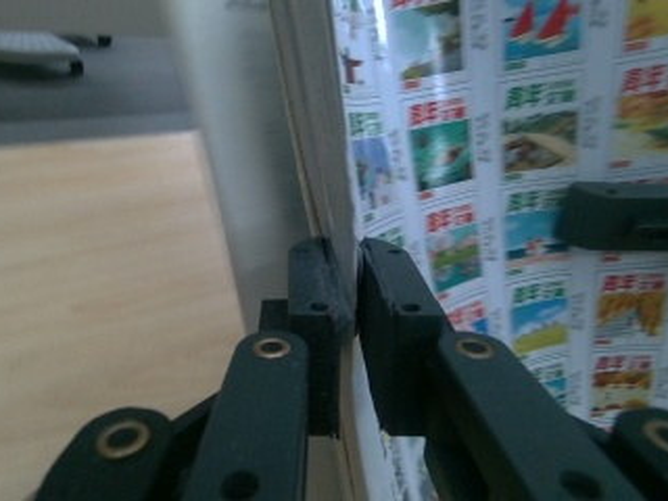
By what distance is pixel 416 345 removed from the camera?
0.244 ft

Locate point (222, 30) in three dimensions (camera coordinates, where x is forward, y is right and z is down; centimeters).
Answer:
(9.6, -2.4, -4.8)

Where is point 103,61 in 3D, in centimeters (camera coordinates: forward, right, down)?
(172.6, -91.8, -75.3)

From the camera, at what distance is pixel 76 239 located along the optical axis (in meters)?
0.285

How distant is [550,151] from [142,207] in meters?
0.270

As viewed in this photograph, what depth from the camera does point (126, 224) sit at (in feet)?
1.010

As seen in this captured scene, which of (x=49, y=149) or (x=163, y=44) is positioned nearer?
(x=49, y=149)

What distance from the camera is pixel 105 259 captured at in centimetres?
27.9

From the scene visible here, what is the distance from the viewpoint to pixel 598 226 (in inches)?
6.74

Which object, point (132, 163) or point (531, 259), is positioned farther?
point (132, 163)

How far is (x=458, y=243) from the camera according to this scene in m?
0.172

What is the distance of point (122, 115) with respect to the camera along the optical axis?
1.469m

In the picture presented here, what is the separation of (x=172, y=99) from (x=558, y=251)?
5.604 ft

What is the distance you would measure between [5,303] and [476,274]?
24.4 centimetres

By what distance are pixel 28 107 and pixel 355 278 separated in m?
1.675

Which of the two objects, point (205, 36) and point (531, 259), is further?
point (531, 259)

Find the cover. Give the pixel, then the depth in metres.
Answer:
(520,157), 0.168 metres

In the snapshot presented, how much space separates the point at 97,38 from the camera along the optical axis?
5.963ft
